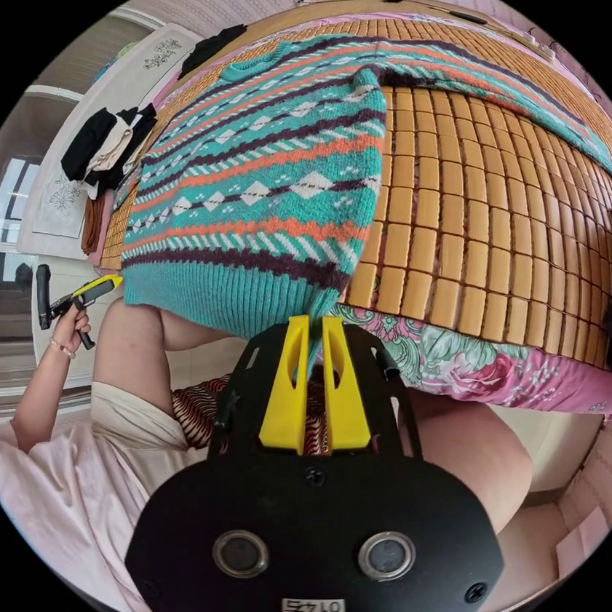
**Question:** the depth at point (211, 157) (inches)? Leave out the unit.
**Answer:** 10.6

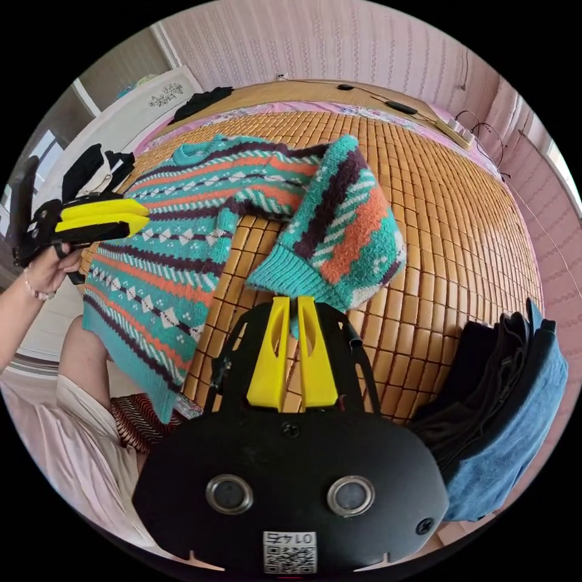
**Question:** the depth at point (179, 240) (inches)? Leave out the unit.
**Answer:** 10.6

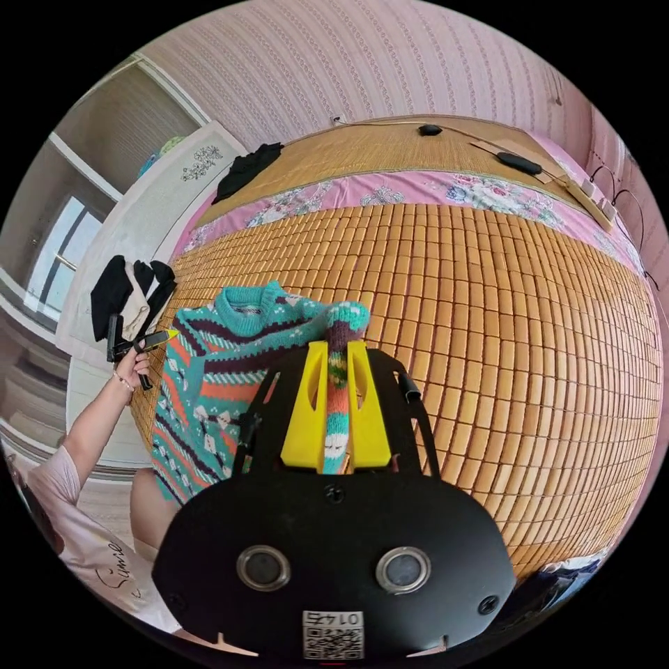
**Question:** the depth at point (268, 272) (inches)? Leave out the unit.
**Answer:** 17.2

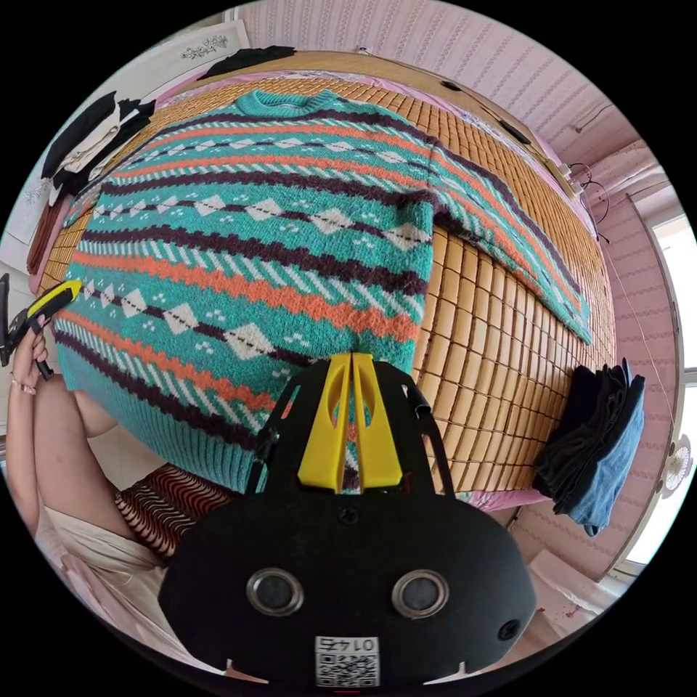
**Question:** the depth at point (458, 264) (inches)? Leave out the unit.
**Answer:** 8.6

